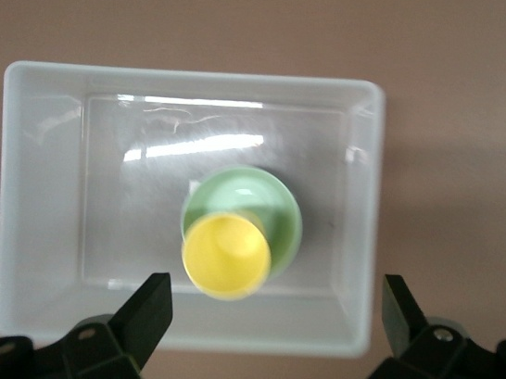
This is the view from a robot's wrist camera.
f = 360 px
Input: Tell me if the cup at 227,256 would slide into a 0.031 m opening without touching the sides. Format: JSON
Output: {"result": false}
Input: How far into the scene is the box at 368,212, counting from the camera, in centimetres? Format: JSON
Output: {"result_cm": 32.0}
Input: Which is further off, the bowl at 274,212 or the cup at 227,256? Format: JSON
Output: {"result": "bowl"}
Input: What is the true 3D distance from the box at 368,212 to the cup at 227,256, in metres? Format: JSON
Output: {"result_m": 0.132}
